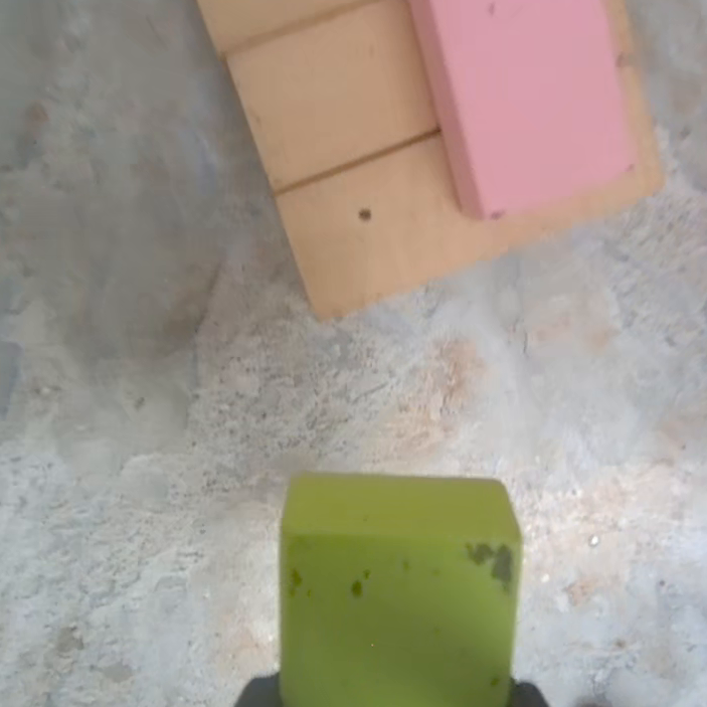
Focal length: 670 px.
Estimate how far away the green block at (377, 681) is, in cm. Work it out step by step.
Physical size ≈ 2.9 cm
Opposite edges: (280, 681), (509, 682)
Size in pixels = √((509 - 280)² + (682 - 681)²) = 229 px
Depth = focal length × physical size / size in pixels = 670 × 2.9 / 229 = 8.5 cm
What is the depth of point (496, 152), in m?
0.12
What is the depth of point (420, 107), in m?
0.13
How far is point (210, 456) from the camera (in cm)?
14.8
